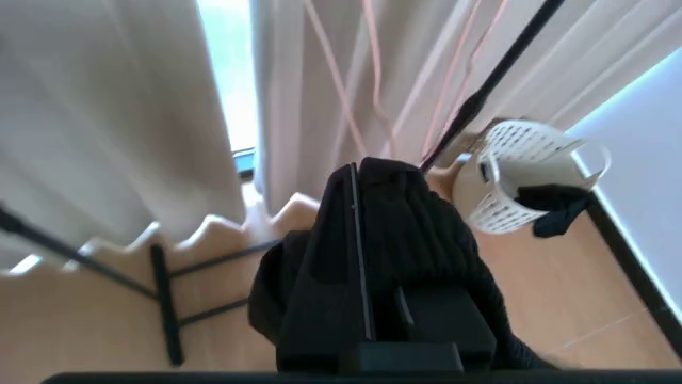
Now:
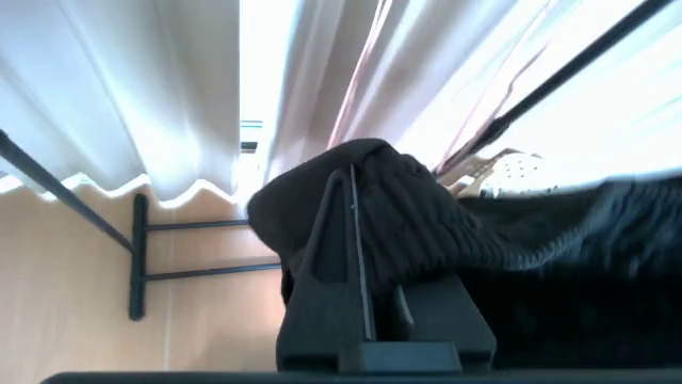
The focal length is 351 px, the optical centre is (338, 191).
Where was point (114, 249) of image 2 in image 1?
[142, 302]
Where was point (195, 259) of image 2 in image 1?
[220, 294]
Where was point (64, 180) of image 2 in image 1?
[80, 248]
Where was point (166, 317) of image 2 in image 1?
[206, 356]
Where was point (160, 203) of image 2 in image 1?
[175, 247]
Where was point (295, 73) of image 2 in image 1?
[274, 96]
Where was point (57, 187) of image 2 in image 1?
[74, 256]
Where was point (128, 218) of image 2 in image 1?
[148, 269]
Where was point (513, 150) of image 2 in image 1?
[501, 119]
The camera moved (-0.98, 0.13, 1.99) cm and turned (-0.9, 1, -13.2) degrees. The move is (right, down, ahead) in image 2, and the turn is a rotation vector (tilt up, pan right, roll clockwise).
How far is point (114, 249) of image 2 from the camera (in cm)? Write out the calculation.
Match in image 1: (142, 302)
Lens distortion: small
Corrected for the turn = (142, 302) rotated by (0.9, -1, 13.2) degrees = (115, 249)
Shift in x = 115 - 114 = 1 px, too small to triangulate
Depth ≈ 112.8 cm
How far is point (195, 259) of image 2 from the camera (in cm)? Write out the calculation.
Match in image 1: (220, 294)
Lens distortion: small
Corrected for the turn = (220, 294) rotated by (0.9, -1, 13.2) degrees = (194, 258)
Shift in x = 194 - 195 = -1 px, too small to triangulate
Depth ≈ 117.1 cm
